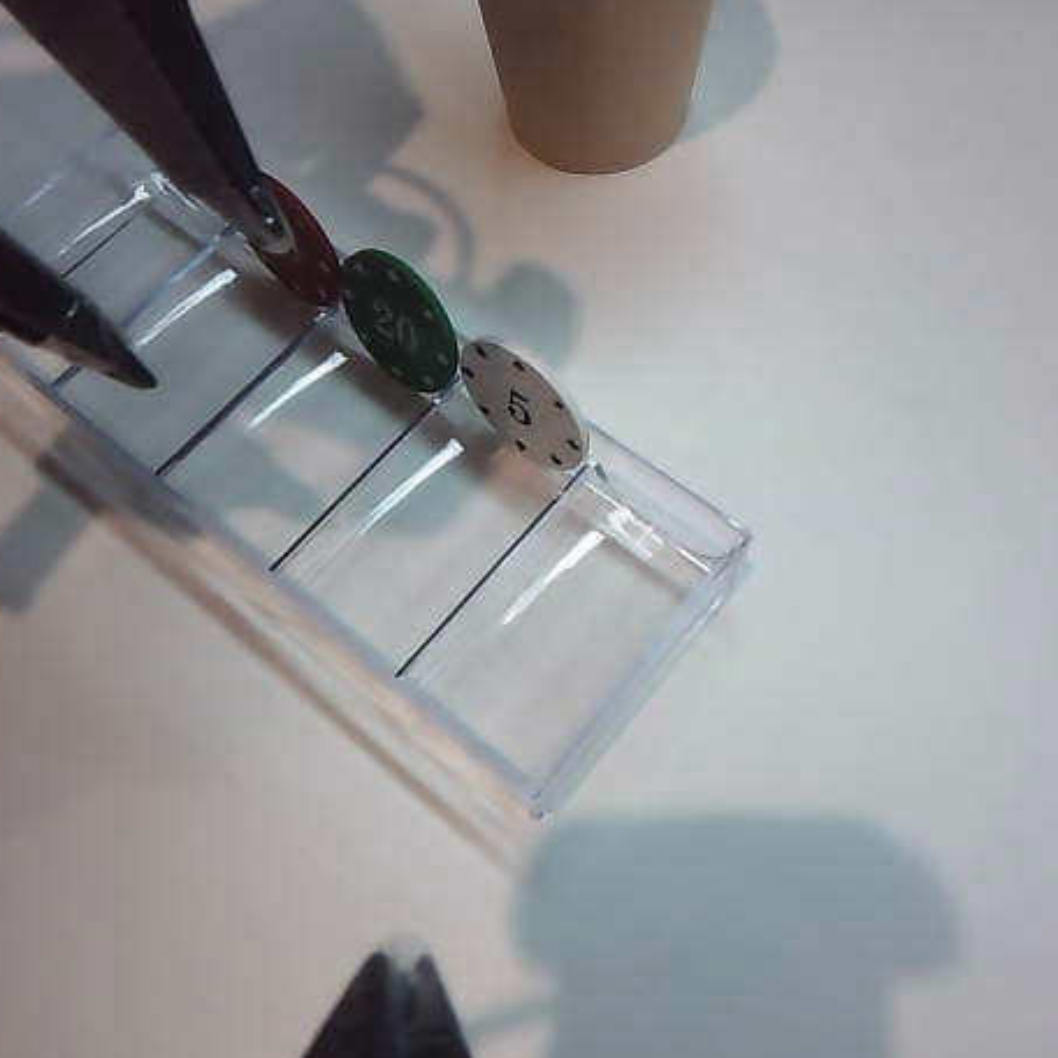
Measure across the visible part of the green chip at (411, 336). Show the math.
Actual size ≈ 3.8 cm
Edge pixels: (351, 255), (447, 383)
Size in the image = √((447 - 351)² + (383 - 255)²) = 160 px
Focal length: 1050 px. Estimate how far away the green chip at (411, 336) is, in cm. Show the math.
Depth = focal length · actual size / size in the image = 1050 · 3.8 / 160 = 24.9 cm
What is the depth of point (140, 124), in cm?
18.0
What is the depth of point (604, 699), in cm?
24.0
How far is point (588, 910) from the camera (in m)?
0.22
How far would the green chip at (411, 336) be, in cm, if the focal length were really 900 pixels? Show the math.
Depth = focal length · actual size / size in the image = 900 · 3.8 / 160 = 21.4 cm
